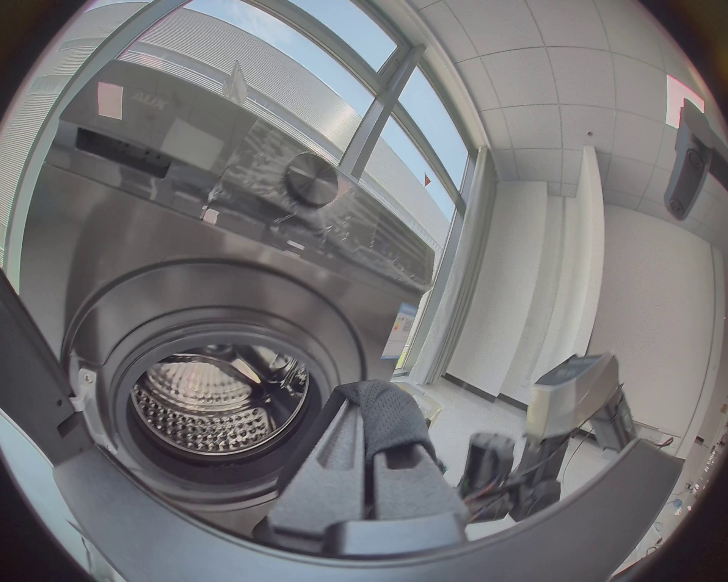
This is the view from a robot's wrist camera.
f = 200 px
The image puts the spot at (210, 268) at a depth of 0.16 m.
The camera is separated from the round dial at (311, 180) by 0.18 m.
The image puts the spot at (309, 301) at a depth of 0.24 m.
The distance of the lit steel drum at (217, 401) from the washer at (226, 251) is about 0.49 m.
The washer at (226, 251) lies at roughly 0.16 m from the camera.
